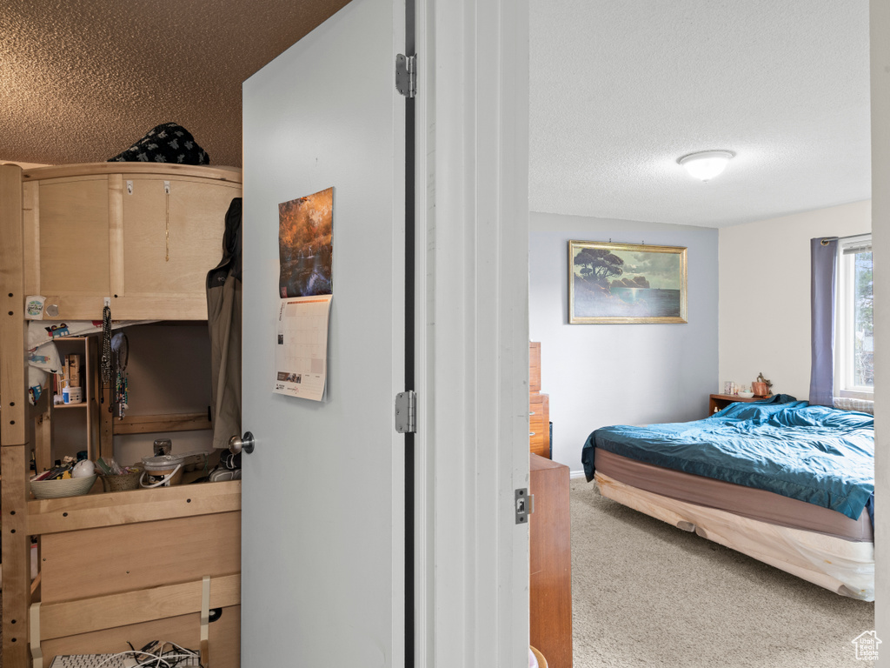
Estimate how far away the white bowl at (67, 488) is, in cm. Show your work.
Endpoints: (30, 485), (96, 479)
Actual span ≈ 21.2 cm
Span in the image = √((96 - 30)² + (485 - 479)²) = 66 px
Focal length ≈ 580 px
Distance from the camera = focal length · actual span / span in the image = 580 · 21.2 / 66 = 186.3 cm
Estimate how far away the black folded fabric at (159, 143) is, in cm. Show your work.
Endpoints: (108, 159), (209, 163)
Actual span ≈ 36.1 cm
Span in the image = √((209 - 108)² + (163 - 159)²) = 101 px
Distance from the camera = focal length · actual span / span in the image = 580 · 36.1 / 101 = 207.3 cm
